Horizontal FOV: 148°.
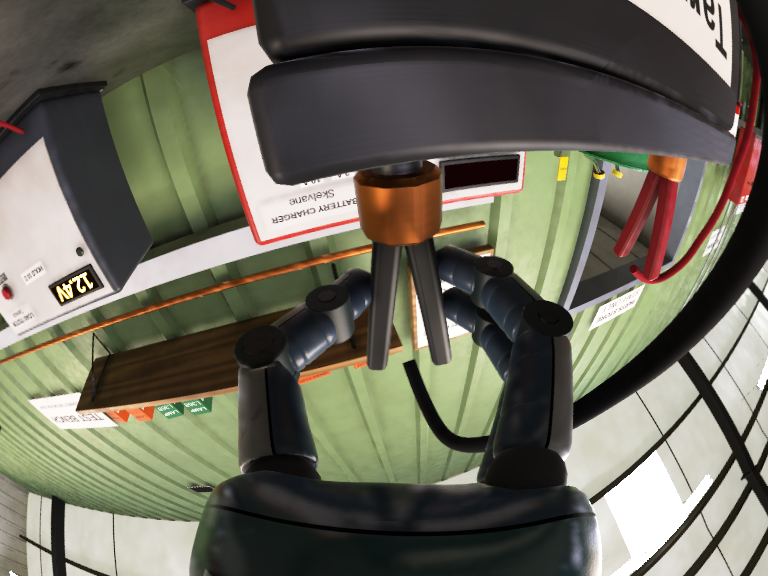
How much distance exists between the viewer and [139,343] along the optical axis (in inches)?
32.98

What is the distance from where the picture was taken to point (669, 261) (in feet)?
5.070

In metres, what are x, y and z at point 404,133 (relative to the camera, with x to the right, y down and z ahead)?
(0.003, -0.026, 0.045)

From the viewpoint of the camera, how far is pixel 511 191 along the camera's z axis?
0.444 m

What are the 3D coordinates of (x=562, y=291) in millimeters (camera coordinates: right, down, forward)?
(892, 18, 1303)

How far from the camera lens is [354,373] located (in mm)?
1188

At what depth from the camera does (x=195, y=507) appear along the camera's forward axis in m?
2.154

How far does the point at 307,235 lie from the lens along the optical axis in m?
0.694

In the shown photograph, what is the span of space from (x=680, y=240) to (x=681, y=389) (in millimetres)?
3978

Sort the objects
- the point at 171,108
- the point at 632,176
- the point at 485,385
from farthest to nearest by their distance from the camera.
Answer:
the point at 632,176 > the point at 485,385 > the point at 171,108

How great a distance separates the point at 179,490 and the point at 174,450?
106.3 centimetres

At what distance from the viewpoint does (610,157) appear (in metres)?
0.499

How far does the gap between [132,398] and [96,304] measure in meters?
0.308

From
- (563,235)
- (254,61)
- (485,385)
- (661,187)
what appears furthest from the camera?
(485,385)

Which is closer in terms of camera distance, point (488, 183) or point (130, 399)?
point (488, 183)

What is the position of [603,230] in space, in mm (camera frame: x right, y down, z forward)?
(2779, -728, 3002)

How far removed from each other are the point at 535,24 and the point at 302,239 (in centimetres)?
70.1

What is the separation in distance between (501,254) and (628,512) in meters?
4.279

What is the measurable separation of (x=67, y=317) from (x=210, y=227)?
647 mm

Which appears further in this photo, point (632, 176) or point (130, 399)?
point (632, 176)

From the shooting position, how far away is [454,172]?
1.284 feet

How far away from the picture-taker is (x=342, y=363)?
0.725m

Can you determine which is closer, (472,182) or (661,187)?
(661,187)
